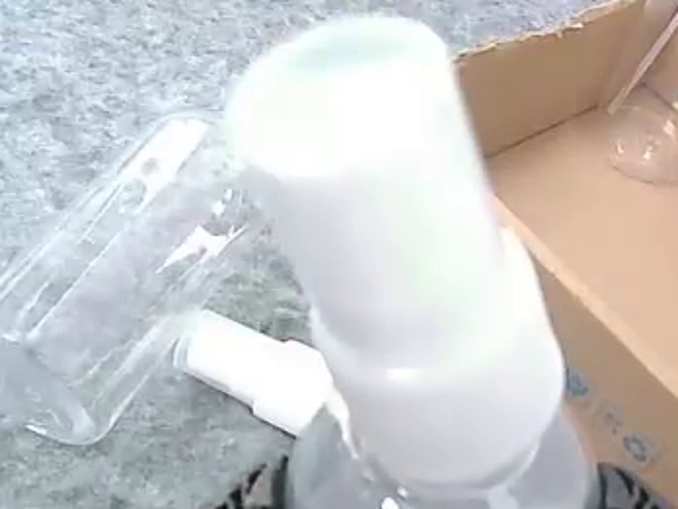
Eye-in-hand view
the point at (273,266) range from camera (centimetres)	27.6
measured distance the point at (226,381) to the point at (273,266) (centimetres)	4.8
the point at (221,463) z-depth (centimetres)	23.3
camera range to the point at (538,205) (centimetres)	30.5
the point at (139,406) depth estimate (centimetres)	24.1
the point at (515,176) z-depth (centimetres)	31.2
